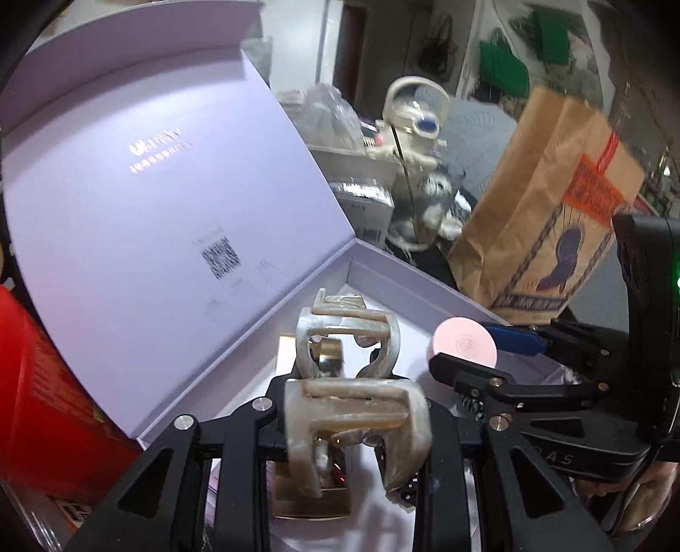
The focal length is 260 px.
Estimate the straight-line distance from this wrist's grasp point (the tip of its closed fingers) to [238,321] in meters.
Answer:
0.062

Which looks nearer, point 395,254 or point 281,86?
point 395,254

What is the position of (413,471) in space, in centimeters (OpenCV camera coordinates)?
(2.2, 5.4, 6.0)

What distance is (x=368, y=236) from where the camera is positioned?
27.2cm

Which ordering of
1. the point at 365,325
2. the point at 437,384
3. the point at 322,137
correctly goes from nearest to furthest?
the point at 365,325 < the point at 437,384 < the point at 322,137

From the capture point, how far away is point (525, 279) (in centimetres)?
19.4

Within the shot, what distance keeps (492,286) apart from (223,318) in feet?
0.718

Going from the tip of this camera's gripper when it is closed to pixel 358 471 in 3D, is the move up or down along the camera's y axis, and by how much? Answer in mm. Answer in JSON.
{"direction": "down", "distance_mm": 90}

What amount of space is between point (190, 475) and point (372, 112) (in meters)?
3.483

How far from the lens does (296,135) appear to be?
18.3 centimetres

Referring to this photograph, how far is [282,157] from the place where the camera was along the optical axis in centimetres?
17.2

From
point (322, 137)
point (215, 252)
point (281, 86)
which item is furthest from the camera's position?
point (281, 86)

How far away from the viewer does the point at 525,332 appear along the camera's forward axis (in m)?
0.144

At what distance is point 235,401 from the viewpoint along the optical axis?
0.164m

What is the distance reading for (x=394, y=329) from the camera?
0.113 metres

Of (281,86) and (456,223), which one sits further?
(281,86)

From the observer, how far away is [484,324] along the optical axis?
17.4 centimetres

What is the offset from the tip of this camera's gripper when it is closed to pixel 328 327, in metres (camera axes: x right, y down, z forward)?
(-0.004, -0.018, -0.022)

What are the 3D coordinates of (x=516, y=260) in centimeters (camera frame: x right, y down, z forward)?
(14.7, -2.2, 17.9)

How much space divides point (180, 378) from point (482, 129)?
70.3 cm

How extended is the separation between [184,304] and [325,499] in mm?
119

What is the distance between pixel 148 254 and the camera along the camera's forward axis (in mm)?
110

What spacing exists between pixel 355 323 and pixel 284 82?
2.641ft

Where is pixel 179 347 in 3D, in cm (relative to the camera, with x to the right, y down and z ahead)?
(-8.5, 3.2, 11.8)

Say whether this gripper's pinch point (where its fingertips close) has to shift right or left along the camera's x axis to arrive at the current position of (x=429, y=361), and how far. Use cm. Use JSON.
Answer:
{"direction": "right", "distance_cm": 5.6}

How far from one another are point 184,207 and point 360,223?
0.177m

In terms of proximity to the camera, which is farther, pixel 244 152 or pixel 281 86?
pixel 281 86
